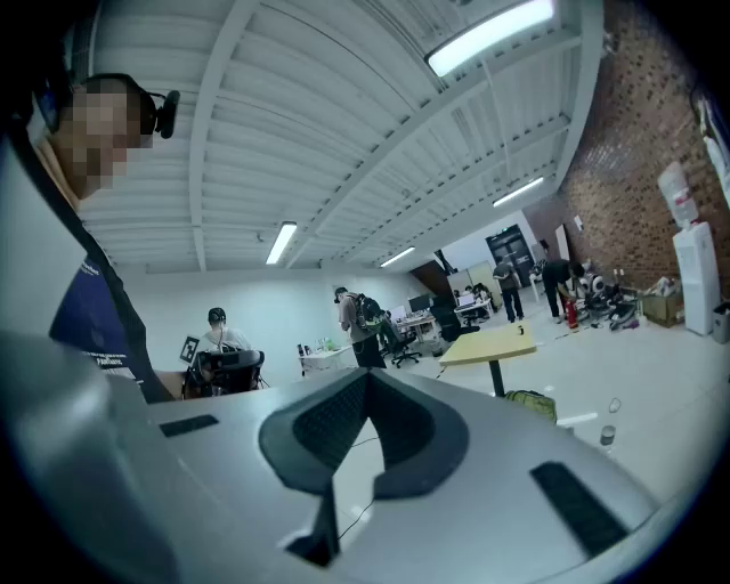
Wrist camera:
[request] What's the additional depth of the spot at pixel (513, 244) compared with the spot at pixel (280, 302)?
[reply] approx. 2.90 metres
[request] is the spot at pixel (496, 330) further away than 0.6 metres from cam
Answer yes or no.
[reply] yes
[request] What depth would a depth sensor at the camera report for the spot at pixel (349, 186)?
[reply] approx. 2.01 metres
[request] which one is more distant the spot at pixel (343, 343) or the spot at pixel (348, 202)
[reply] the spot at pixel (343, 343)
[request] From where this photo was taken, how far away is the spot at pixel (400, 356)?
[reply] approx. 3.59 metres
[request] Now find how far the spot at pixel (343, 343) is from the spot at pixel (348, 202).
[reply] approx. 3.06 metres
